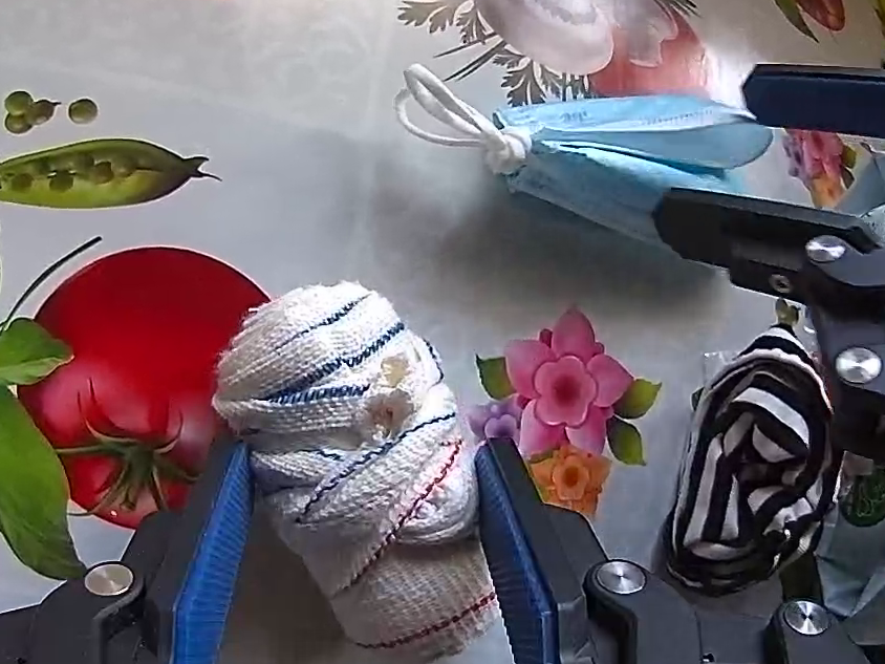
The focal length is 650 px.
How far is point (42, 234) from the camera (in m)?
0.144
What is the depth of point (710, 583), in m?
0.147
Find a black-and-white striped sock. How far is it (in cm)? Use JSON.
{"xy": [750, 480], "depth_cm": 14.9}
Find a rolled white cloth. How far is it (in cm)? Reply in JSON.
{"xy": [362, 459], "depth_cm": 11.2}
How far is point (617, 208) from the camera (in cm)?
16.0
